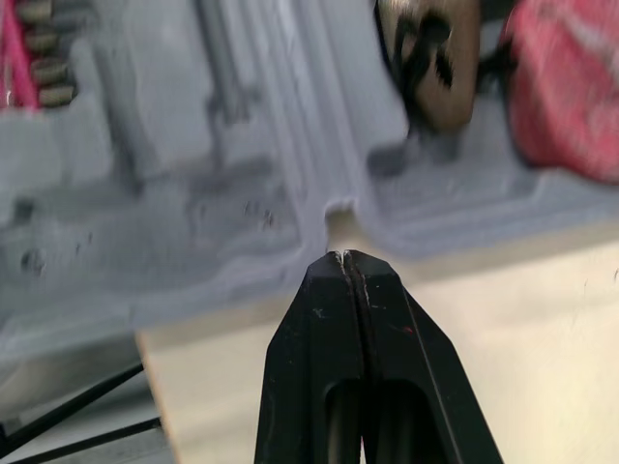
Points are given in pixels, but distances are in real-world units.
Going straight from the spot at x=507, y=85 to the spot at x=452, y=288 covers 6.3 cm.
The depth of the spot at x=130, y=272 is 10.8 cm.
Judging by eye, the spot at x=204, y=436 is 12.3 cm from the camera.
The camera is separated from the spot at x=506, y=24 by 10.7 cm.
Seen from the camera, the spot at x=51, y=351 lies at a depth of 10.8 cm.
The distance from the camera to the spot at x=452, y=288 is 11.8 cm.
